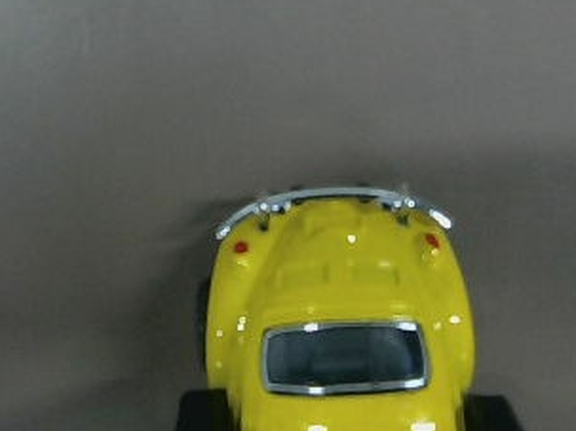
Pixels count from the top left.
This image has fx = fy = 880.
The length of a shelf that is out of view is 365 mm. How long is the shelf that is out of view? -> 365 mm
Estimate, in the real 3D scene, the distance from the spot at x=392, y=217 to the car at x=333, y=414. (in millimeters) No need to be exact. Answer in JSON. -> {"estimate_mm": 37}
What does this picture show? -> A yellow toy car with a silver bumper and red tail lights sits on a plain grey-brown surface, with dark gripper fingers at the bottom edge.
